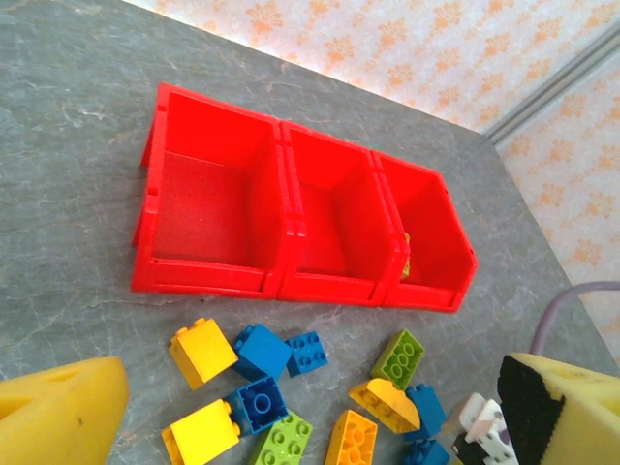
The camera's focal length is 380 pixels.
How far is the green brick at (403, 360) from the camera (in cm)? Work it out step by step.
Actual size: about 3.9 cm
Edge pixels: (384, 351), (417, 367)
Size in pixels = sqrt((417 - 384)^2 + (367 - 351)^2) = 37 px
Depth = focal length * actual size / size in pixels = 380 * 3.9 / 37 = 40.1 cm
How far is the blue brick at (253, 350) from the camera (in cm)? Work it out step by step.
Actual size: about 4.5 cm
Edge pixels: (236, 338), (282, 371)
Size in pixels = sqrt((282 - 236)^2 + (371 - 338)^2) = 57 px
Depth = focal length * actual size / size in pixels = 380 * 4.5 / 57 = 30.0 cm
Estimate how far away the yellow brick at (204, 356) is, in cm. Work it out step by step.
Actual size: about 4.1 cm
Edge pixels: (186, 328), (216, 375)
Size in pixels = sqrt((216 - 186)^2 + (375 - 328)^2) = 56 px
Depth = focal length * actual size / size in pixels = 380 * 4.1 / 56 = 27.8 cm
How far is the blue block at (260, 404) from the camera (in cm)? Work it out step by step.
Actual size: about 3.9 cm
Edge pixels: (232, 418), (281, 394)
Size in pixels = sqrt((281 - 232)^2 + (418 - 394)^2) = 55 px
Depth = focal length * actual size / size in pixels = 380 * 3.9 / 55 = 26.9 cm
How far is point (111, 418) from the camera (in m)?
0.091
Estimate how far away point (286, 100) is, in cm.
55.8
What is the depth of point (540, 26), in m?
0.696
